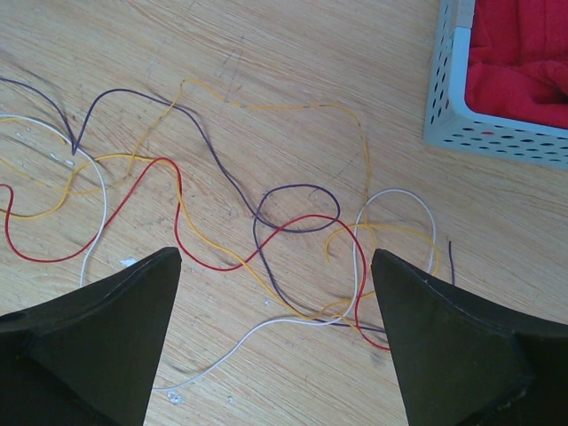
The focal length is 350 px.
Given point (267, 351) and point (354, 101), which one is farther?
point (354, 101)

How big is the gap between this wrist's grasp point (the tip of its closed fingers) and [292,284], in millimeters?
153

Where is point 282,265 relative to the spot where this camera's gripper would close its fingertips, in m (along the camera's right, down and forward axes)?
(0.000, 0.026, 0.148)

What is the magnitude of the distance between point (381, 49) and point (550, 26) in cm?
13.1

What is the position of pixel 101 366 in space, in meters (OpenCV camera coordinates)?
(-0.046, 0.038, 0.084)

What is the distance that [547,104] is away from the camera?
24.2 cm

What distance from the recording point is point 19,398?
0.061 m

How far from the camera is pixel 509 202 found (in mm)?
307

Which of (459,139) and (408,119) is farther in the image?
(408,119)

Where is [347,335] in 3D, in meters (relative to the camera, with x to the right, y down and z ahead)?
(0.049, 0.102, 0.291)

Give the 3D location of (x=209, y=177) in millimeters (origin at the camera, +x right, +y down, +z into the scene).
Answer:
(-70, -32, 306)

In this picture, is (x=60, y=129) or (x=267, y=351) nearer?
(x=267, y=351)

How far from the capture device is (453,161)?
311 mm

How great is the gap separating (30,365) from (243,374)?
0.249 metres

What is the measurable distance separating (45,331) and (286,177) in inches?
9.96

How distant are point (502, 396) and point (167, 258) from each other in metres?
0.111

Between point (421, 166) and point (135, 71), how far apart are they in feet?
0.900

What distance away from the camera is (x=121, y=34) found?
321mm

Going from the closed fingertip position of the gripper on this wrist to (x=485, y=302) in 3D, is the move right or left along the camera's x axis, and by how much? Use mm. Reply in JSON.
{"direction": "right", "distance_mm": 58}

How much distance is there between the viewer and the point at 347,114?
315 millimetres

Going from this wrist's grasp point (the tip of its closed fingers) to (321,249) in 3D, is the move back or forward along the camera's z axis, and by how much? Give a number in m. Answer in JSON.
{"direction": "forward", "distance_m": 0.151}

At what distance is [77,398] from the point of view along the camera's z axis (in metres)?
0.075

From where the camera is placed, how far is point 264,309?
293 millimetres

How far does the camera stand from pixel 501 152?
290mm

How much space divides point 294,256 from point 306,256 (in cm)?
1.1
